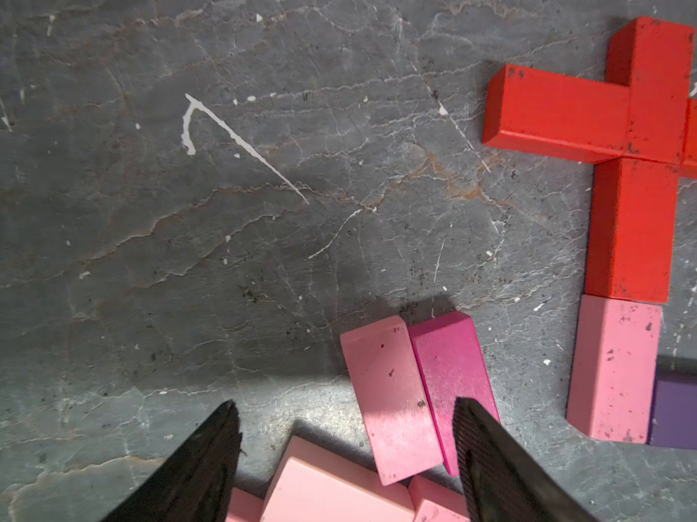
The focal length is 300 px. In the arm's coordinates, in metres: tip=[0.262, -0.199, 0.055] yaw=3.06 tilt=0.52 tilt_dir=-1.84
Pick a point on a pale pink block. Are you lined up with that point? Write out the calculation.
Pale pink block: at (377, 345)
Spot straight below the gripper: (339, 376)
Offset right in the picture ~ 0.015 m
Offset up in the picture ~ 0.016 m
Picture right, in the arm's axes = (cos(yaw), sin(yaw)) = (cos(3.06), sin(3.06)) = (-0.997, 0.082)
Picture up, in the arm's axes = (-sin(yaw), cos(yaw)) = (-0.082, -0.997)
Move = offset right * picture right + offset up * picture up = 0.015 * (-0.997, 0.082) + 0.016 * (-0.082, -0.997) = (-0.016, -0.015) m
Target = tip + move = (0.262, -0.199) + (-0.016, -0.015) = (0.246, -0.214) m
Length of the move = sqrt((-0.016)**2 + (-0.015)**2) = 0.022 m
Lined up (within 0.02 m)? 0.022 >= 0.02, so no
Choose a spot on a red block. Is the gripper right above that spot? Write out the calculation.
Red block: at (632, 213)
Spot straight below the gripper: (339, 376)
Offset right in the picture ~ 0.131 m
Offset up in the picture ~ 0.068 m
Picture right, in the arm's axes = (cos(yaw), sin(yaw)) = (cos(3.06), sin(3.06)) = (-0.997, 0.082)
Picture up, in the arm's axes = (-sin(yaw), cos(yaw)) = (-0.082, -0.997)
Move = offset right * picture right + offset up * picture up = 0.131 * (-0.997, 0.082) + 0.068 * (-0.082, -0.997) = (-0.136, -0.057) m
Target = tip + move = (0.262, -0.199) + (-0.136, -0.057) = (0.126, -0.256) m
Length of the move = sqrt((-0.136)**2 + (-0.057)**2) = 0.147 m
Lined up (within 0.02 m)? 0.147 >= 0.02, so no
